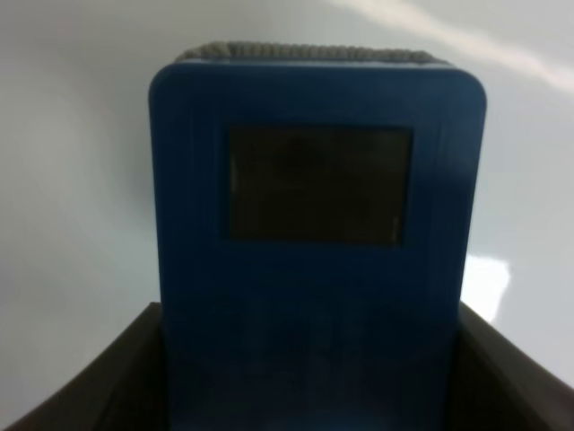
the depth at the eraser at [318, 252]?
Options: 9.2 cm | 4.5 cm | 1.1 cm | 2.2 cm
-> 9.2 cm
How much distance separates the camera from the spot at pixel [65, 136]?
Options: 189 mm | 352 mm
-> 189 mm
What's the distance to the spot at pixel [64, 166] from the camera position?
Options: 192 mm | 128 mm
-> 192 mm
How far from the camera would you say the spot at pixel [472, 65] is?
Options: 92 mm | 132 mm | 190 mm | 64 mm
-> 190 mm
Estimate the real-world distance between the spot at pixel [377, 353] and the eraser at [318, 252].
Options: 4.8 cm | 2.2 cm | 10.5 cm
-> 2.2 cm
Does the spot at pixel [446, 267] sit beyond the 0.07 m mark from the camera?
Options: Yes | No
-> Yes
